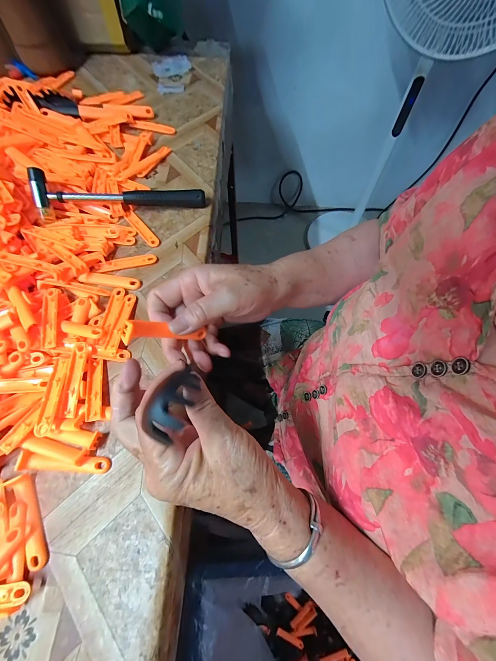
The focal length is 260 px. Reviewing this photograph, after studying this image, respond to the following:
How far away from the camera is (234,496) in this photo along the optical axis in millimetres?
156

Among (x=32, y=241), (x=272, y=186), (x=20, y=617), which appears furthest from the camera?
(x=272, y=186)

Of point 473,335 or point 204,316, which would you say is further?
point 204,316

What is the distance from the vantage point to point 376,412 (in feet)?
0.659

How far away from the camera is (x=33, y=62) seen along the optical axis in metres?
0.594

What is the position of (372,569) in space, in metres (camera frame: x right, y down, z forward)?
(0.092, 0.178, 0.172)

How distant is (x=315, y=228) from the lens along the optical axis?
4.553ft

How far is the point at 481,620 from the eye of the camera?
0.114 m

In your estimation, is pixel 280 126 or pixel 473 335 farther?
pixel 280 126

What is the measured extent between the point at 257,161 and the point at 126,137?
896 millimetres

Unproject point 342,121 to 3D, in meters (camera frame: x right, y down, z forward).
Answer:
(0.403, -0.862, 1.165)

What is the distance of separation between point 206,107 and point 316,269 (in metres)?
0.459

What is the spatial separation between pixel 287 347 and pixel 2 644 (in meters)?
0.423

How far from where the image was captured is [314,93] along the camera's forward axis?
1.046m

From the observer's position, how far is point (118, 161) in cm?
43.8

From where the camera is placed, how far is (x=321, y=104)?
1090mm

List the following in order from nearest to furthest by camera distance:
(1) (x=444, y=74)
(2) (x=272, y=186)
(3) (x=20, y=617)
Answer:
(3) (x=20, y=617) < (1) (x=444, y=74) < (2) (x=272, y=186)

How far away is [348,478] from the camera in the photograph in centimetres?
20.8

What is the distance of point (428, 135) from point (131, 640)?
58.53 inches

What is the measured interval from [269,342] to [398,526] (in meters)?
0.321

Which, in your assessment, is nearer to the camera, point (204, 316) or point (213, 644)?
point (204, 316)

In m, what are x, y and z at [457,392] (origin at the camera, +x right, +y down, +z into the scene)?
(0.135, 0.041, 0.158)

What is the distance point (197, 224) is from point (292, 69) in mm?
900
